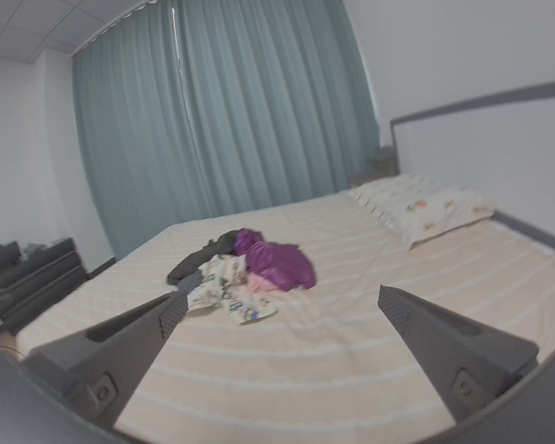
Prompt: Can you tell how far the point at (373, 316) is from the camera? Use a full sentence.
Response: The camera is separated from the point at (373, 316) by 16.3 in.

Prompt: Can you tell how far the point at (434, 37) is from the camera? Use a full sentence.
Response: The camera is separated from the point at (434, 37) by 20.5 in.

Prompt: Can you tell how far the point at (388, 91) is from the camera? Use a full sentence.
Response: The camera is separated from the point at (388, 91) by 45.9 in.

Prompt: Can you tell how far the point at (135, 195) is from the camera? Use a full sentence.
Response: The camera is separated from the point at (135, 195) by 77.9 in.

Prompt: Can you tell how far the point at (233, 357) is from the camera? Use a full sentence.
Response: The camera is separated from the point at (233, 357) by 15.9 in.

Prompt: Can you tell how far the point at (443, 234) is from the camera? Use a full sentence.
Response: The camera is separated from the point at (443, 234) by 22.6 in.

